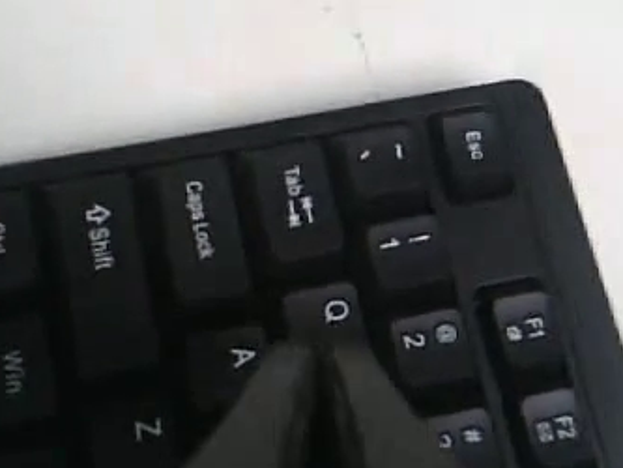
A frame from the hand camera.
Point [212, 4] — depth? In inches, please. About 8.3 inches.
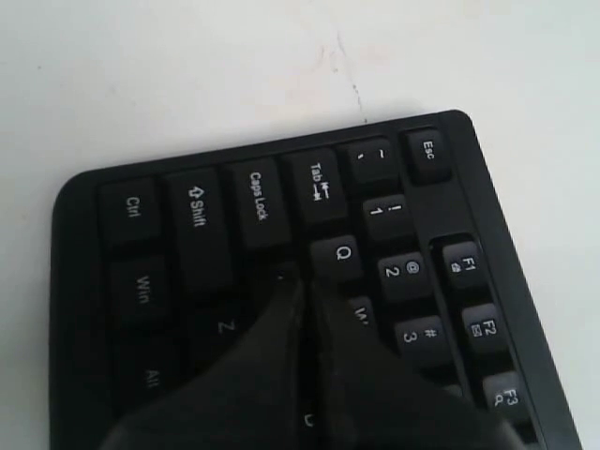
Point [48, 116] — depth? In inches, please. About 6.5 inches.
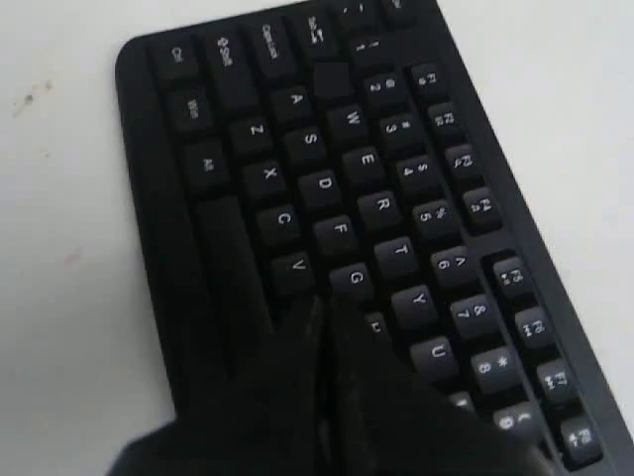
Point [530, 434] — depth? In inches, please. About 6.5 inches.
